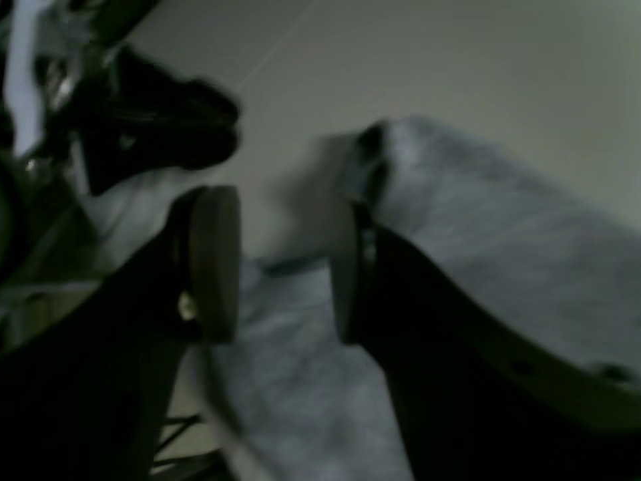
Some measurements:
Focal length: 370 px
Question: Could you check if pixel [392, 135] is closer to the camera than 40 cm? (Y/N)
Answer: Y.

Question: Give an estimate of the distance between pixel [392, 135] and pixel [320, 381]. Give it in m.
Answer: 0.158 m.

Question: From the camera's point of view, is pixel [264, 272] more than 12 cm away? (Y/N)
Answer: Y.

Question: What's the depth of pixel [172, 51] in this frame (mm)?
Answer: 431 mm.

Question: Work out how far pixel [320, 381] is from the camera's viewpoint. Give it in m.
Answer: 0.212 m.

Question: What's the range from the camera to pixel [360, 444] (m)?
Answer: 0.202 m.

